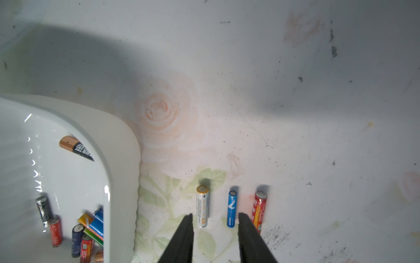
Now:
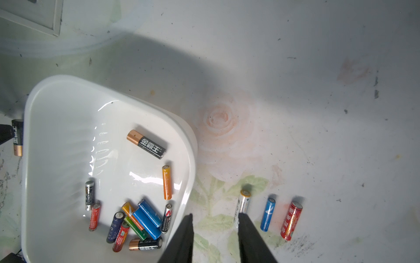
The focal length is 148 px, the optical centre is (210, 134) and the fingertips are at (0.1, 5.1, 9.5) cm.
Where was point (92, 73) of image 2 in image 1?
[11, 79]
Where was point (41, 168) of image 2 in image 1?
out of view
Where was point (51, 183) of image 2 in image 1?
out of view
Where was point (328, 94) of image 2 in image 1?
[276, 60]
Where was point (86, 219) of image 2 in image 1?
[48, 236]
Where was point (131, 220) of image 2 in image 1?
[91, 232]
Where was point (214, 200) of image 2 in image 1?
[174, 201]
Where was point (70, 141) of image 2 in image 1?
[3, 158]
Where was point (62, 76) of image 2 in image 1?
out of view
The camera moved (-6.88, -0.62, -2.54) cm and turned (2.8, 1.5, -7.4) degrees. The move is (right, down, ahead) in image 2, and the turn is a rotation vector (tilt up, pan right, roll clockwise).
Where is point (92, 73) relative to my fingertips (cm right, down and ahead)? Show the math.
Same point in image 1: (11, 79)
Lens distortion: small
Without the rotation = (11, 79) rotated by (-2.8, -1.5, 7.4) degrees = (13, 60)
Parallax in x = 13 − 92 = -79 px
Pixels from centre = 13 − 210 = -197 px
Depth = (focal length × move right − pixels from centre × move ahead) / parallax = (148 × (-6.88) − (-197) × (-2.54)) / (-79) = (-1018.24 − 500.38) / (-79) = -1518.62 / (-79) = 19.2 cm
Right of the camera ≈ -15.5 cm
Down from the camera ≈ -7.4 cm
Offset = (right, down, depth) − fingertips = (-15.5, -7.4, 19.2) − (0.1, 5.1, 9.5) = (-15.6, -12.5, 9.7) cm
Between the fingers? no
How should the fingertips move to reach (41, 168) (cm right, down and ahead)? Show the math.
Same point in image 1: out of view, so can't triangulate
Estimated depth ≈ 15.8 cm
Right of the camera ≈ -18.3 cm
Down from the camera ≈ 3.3 cm
Offset = (right, down, depth) − fingertips = (-18.3, 3.3, 15.8) − (0.1, 5.1, 9.5) = (-18.4, -1.8, 6.3) cm
Between the fingers? no
